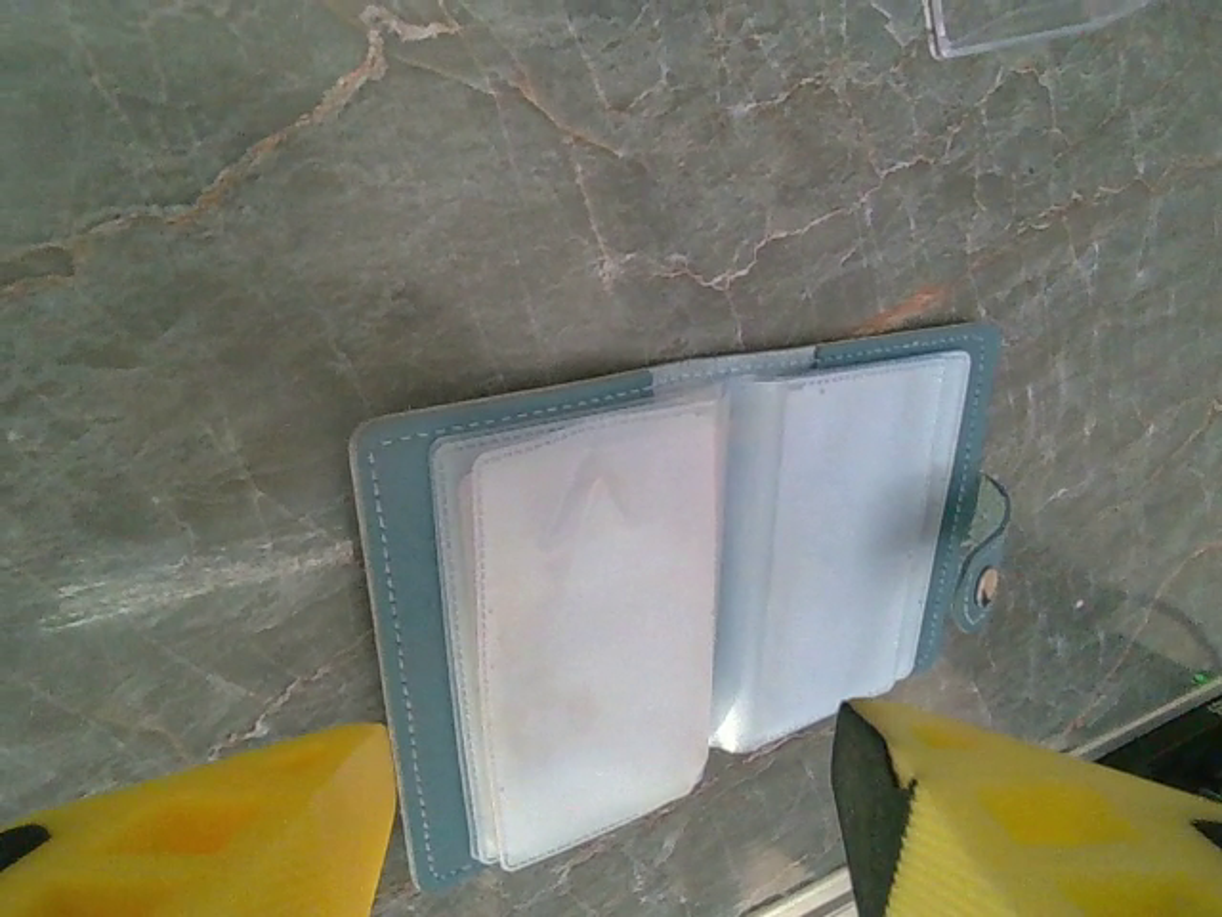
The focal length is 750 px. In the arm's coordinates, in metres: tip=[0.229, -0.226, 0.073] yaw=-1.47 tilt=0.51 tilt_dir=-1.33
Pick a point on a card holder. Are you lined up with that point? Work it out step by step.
Card holder: pixel (634, 572)
Going straight down, the gripper lands at: (485, 574)
Error right in the image ≈ 0.030 m
Error up in the image ≈ -0.009 m
Image right, in the arm's axes = (cos(yaw), sin(yaw)) = (cos(-1.47), sin(-1.47)) = (0.101, -0.995)
Image up, in the arm's axes = (-sin(yaw), cos(yaw)) = (0.995, 0.101)
Move = error right · image right + error up · image up = 0.030 · (0.101, -0.995) + (-0.009) · (0.995, 0.101) = (-0.006, -0.031) m
Target = tip + move = (0.229, -0.226) + (-0.006, -0.031) = (0.223, -0.257) m
Distance to move = √((-0.006)² + (-0.031)²) = 0.032 m
Lined up (within 0.02 m)? 0.032 ≥ 0.02, so no
